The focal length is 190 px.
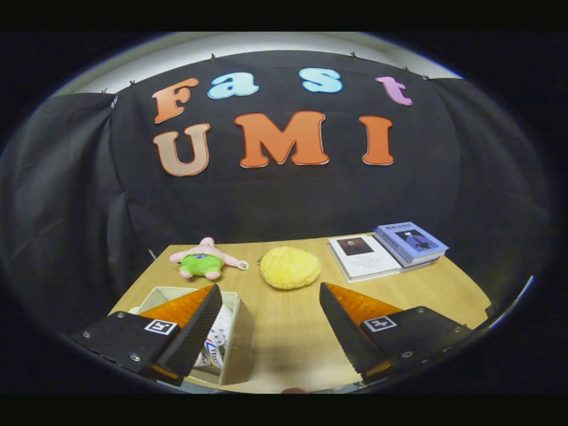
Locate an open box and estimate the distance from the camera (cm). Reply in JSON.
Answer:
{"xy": [235, 337], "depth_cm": 22.9}

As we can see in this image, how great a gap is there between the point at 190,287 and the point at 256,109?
753mm

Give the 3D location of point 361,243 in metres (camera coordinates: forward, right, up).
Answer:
(0.674, 0.289, -0.126)

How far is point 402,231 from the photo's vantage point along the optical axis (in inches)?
25.44

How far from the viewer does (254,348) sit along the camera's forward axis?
0.308 metres

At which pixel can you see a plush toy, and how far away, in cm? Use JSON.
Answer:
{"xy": [202, 261], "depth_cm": 51.0}

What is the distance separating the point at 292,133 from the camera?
0.687 metres

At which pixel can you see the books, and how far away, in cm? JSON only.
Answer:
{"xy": [390, 249], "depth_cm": 59.5}

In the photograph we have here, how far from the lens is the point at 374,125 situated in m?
0.667

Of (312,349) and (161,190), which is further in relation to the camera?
(161,190)

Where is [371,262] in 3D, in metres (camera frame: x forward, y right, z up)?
(0.561, 0.286, -0.178)

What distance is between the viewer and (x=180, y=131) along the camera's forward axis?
2.160 ft

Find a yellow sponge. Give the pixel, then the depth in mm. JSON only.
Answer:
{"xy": [290, 267], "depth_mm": 456}

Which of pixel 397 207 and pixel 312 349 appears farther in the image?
pixel 397 207

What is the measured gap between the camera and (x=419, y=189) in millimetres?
782

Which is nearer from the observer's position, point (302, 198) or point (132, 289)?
point (132, 289)

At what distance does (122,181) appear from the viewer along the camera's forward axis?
29.17 inches

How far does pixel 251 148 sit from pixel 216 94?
12.20 inches

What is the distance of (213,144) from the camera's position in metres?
0.695

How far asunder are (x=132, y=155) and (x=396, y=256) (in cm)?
120.9

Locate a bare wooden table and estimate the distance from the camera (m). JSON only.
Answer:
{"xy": [288, 331], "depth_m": 0.356}

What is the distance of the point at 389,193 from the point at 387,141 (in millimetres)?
268
